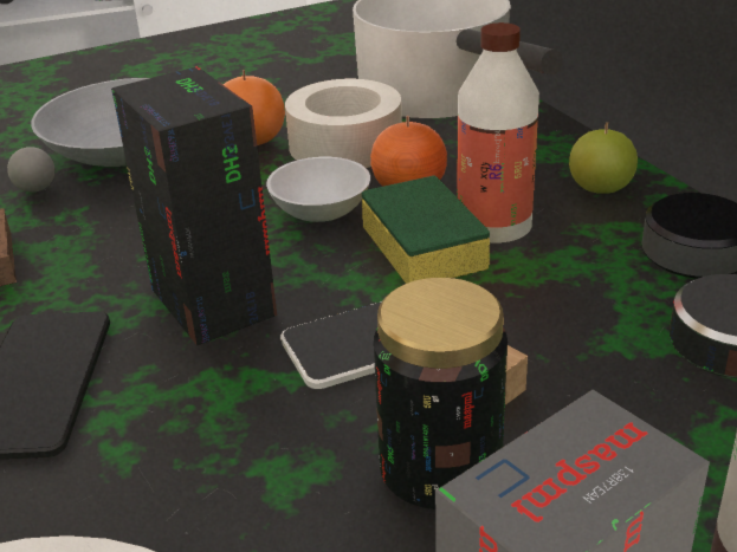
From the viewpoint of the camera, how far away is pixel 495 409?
21.20 inches

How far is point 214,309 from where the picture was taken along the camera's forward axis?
2.324 ft

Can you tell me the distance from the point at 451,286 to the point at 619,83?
63.6 cm

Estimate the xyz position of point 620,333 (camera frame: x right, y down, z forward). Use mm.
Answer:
(183, 42, 705)

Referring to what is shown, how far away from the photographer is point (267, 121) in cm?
96.3

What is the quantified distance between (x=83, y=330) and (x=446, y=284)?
312 millimetres

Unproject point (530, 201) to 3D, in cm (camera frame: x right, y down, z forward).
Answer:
(13.6, -6.3, 81.5)

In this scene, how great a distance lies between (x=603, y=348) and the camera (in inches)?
27.26

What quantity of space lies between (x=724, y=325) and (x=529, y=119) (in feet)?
0.738

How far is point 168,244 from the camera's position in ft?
2.264

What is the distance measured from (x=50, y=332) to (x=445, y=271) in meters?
0.305

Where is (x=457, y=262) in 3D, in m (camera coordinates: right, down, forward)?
(0.070, -0.010, 0.767)

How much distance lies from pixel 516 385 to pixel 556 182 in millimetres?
313

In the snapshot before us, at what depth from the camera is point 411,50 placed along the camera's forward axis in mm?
997

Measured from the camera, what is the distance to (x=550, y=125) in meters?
1.007

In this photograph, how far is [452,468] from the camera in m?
0.545

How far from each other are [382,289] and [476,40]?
1.039ft

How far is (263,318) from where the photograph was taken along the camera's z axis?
2.418ft
